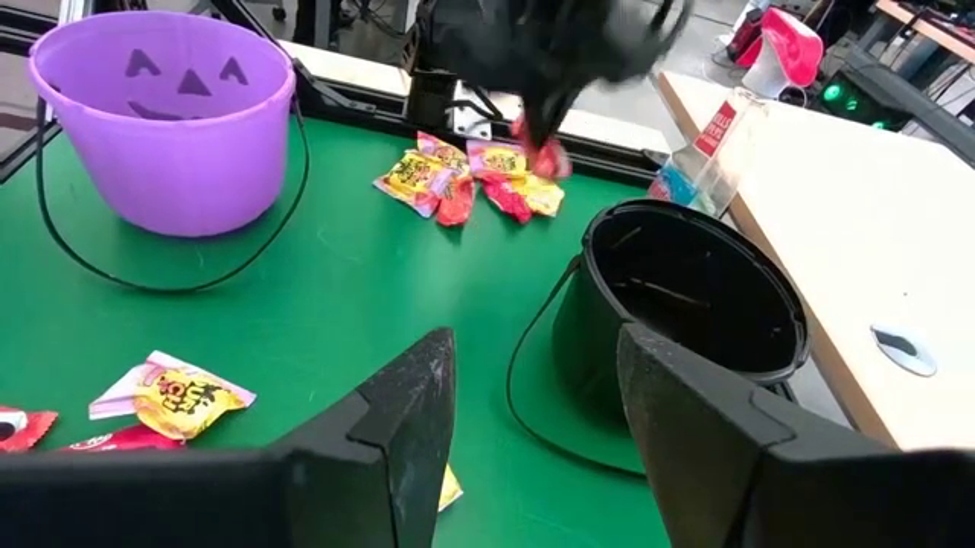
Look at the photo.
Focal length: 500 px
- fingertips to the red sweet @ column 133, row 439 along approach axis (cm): 14.9
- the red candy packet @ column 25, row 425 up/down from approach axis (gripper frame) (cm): down 13.3
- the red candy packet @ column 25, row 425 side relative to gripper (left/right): left
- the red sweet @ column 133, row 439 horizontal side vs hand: left
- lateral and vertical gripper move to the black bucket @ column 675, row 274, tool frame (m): right 0.165, then down 0.109
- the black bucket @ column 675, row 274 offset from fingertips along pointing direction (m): 0.335
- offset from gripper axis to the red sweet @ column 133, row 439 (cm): left 22.7, then down 14.6
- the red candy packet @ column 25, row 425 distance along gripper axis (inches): 5.7
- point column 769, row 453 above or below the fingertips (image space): below
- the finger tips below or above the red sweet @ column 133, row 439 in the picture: above
